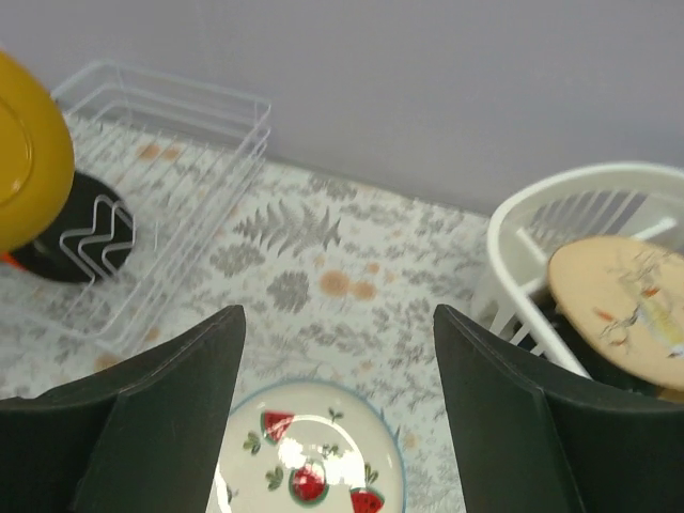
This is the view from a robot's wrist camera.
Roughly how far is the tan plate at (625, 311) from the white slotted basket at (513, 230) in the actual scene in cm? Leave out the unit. 13.9
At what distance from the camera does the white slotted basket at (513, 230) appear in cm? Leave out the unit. 46.5
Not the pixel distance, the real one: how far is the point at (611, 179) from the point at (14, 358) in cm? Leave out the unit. 73.0
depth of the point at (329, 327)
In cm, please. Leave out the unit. 53.0
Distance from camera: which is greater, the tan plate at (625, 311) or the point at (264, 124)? point at (264, 124)
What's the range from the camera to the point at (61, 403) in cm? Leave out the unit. 6.4
